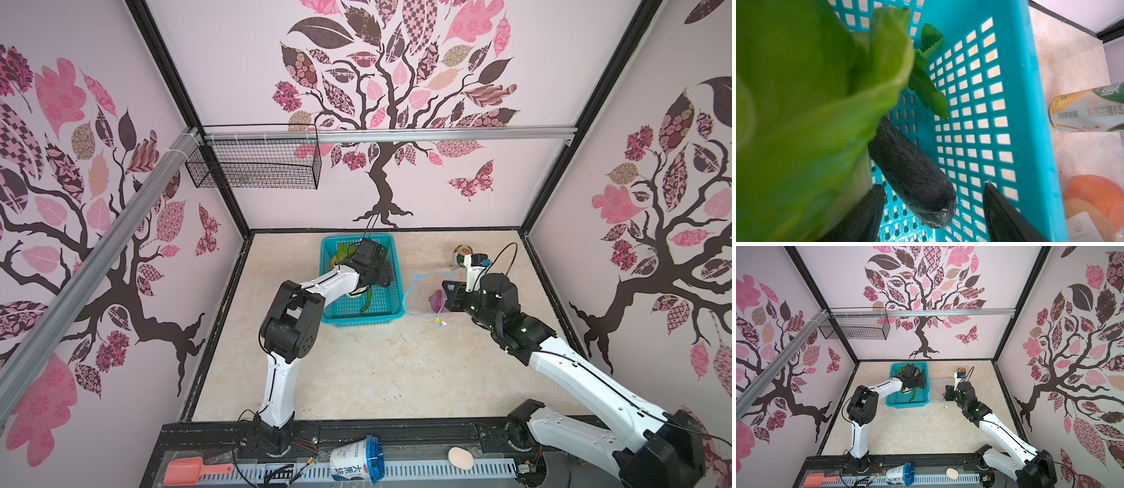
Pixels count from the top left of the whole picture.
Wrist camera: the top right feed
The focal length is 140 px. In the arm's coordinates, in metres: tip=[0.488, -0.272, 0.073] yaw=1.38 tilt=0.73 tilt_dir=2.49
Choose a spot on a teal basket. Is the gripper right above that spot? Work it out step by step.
Teal basket: pixel (1030, 105)
Spot straight below the gripper: (930, 192)
Offset right in the picture ≈ 0.043 m
Offset up in the picture ≈ 0.052 m
Picture right, in the arm's axes = (cos(yaw), sin(yaw)) = (cos(1.38), sin(1.38)) = (0.190, 0.982)
Picture up, in the arm's axes = (-sin(yaw), cos(yaw)) = (-0.982, 0.190)
Move = offset right · picture right + offset up · picture up = 0.043 · (0.190, 0.982) + 0.052 · (-0.982, 0.190) = (-0.043, 0.052) m
Target = tip + move = (0.488, -0.272) + (-0.043, 0.052) = (0.445, -0.220) m
Distance to move = √((-0.043)² + 0.052²) = 0.067 m
Lined up (within 0.02 m)? 0.067 ≥ 0.02, so no
